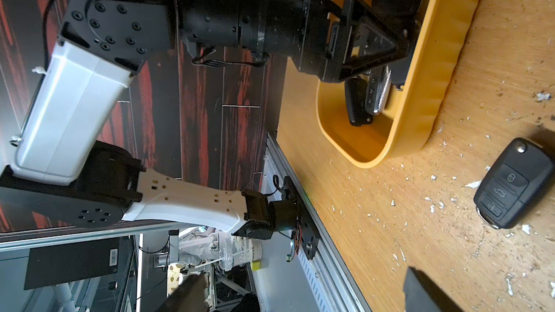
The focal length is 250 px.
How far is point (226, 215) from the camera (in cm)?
46.2
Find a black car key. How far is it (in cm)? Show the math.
Position in the image: (514, 184)
Endpoints: (484, 220), (542, 148)
Size in the image = √((542 − 484)² + (220 − 148)²) = 92 px
Physical size ≈ 6.4 cm
Distance = focal length × physical size ÷ size in the image = 250 × 6.4 ÷ 92 = 17.4 cm
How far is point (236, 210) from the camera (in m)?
0.481
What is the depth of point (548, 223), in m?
0.176
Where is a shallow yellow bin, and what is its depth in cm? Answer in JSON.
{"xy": [398, 130], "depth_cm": 21.9}
